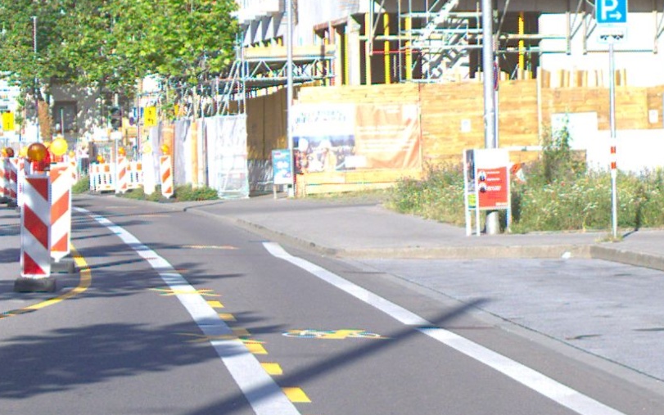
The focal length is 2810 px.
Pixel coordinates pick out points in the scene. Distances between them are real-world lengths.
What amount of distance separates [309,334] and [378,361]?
9.30 feet

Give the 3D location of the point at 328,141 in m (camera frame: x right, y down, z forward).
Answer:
(-0.07, -1.69, 71.91)

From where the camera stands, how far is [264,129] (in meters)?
76.8

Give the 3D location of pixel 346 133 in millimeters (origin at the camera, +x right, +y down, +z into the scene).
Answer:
(368, -1905, 71924)

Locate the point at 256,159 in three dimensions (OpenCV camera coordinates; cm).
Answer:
(-205, -130, 7646)

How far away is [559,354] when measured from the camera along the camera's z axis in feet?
67.7

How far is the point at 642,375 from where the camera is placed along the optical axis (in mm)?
18944

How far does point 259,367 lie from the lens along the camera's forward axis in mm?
19072

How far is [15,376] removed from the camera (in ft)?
59.8

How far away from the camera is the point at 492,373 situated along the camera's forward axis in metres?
18.9

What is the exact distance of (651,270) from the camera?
1260 inches

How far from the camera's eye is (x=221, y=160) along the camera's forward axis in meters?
78.3

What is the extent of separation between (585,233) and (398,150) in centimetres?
3275

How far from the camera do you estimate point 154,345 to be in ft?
69.1

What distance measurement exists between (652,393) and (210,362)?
3347mm
